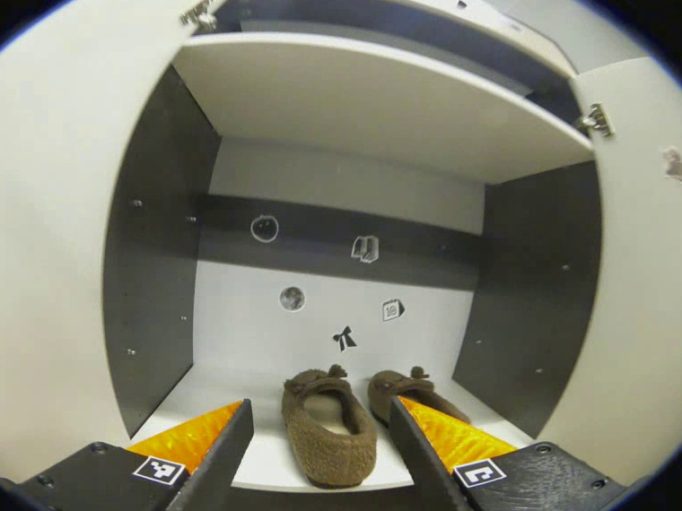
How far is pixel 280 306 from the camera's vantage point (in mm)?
468

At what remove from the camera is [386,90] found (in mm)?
262

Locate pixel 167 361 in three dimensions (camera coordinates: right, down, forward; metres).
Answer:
(-0.241, 0.162, 0.318)

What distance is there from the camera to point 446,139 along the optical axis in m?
0.360

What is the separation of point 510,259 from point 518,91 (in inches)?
13.85

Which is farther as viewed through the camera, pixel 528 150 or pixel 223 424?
pixel 528 150

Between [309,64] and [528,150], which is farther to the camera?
[528,150]

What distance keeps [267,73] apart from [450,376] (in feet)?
2.190

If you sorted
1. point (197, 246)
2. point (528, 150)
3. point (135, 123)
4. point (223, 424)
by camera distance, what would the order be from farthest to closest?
point (197, 246) → point (528, 150) → point (135, 123) → point (223, 424)

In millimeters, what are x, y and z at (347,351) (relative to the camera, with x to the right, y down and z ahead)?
(13, 198, 492)

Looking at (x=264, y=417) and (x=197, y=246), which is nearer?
(x=264, y=417)

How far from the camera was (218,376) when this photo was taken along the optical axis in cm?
43.1

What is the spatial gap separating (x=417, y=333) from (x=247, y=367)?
1.075ft

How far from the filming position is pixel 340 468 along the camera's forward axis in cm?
17.8

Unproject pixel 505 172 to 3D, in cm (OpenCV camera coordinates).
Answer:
(28.6, -17.0, 42.4)

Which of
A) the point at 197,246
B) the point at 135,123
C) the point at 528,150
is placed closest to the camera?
the point at 135,123

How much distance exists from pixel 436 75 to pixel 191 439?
35.1cm

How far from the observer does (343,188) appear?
1.545 feet

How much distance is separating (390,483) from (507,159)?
0.509 metres

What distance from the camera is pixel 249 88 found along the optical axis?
0.271 metres

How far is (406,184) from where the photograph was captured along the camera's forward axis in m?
0.491

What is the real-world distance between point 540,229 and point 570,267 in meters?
0.095

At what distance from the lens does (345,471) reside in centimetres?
17.8
